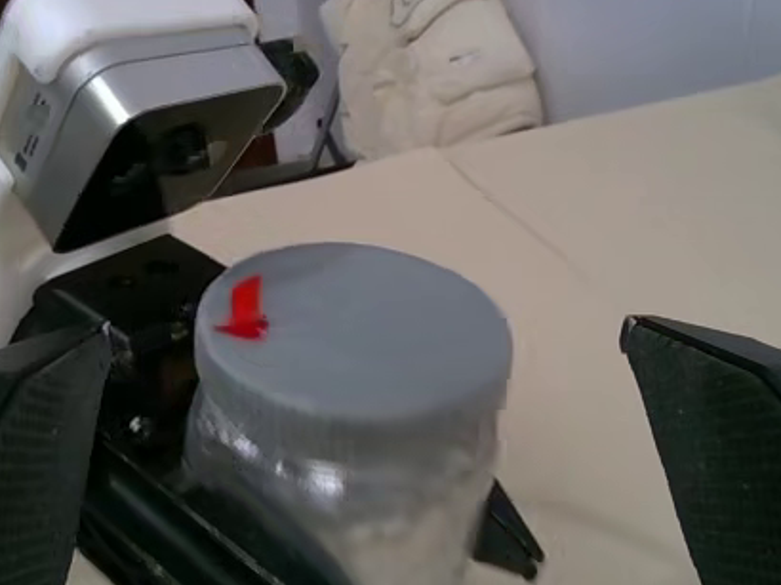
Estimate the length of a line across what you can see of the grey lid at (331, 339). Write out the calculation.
Physical size ≈ 4.3 cm
Opposite edges: (197, 339), (509, 339)
Size in pixels = 509 - 197 = 312 px
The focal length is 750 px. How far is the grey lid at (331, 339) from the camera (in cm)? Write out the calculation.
Distance = focal length * physical size / size in pixels = 750 * 4.3 / 312 = 10.3 cm
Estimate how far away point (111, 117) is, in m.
0.108
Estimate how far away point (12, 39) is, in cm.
11.4
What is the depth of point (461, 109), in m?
1.074
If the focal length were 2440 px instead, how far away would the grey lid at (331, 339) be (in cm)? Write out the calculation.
Distance = focal length * physical size / size in pixels = 2440 * 4.3 / 312 = 33.6 cm
